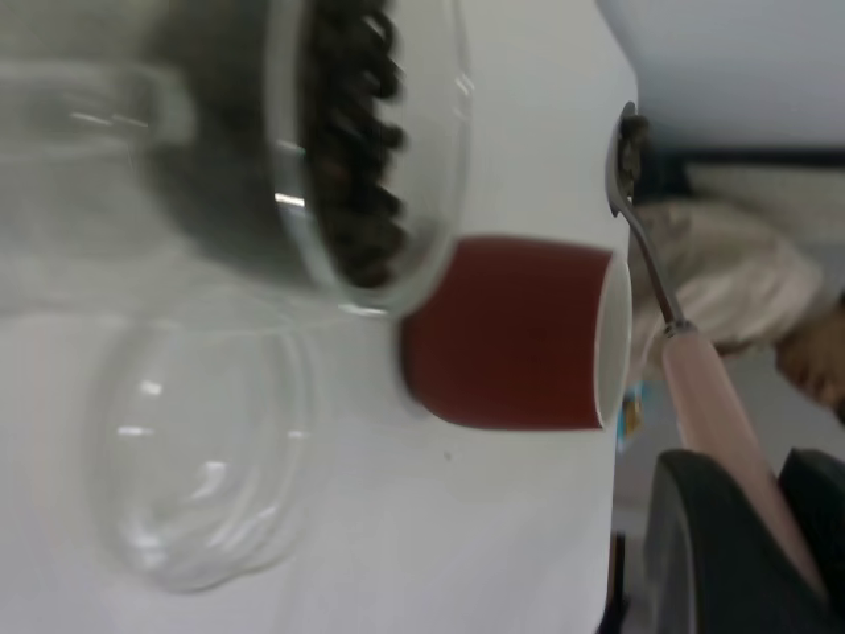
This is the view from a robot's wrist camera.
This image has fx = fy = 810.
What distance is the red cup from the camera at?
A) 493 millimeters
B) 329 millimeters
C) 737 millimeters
B)
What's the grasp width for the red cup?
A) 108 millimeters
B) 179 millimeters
A)
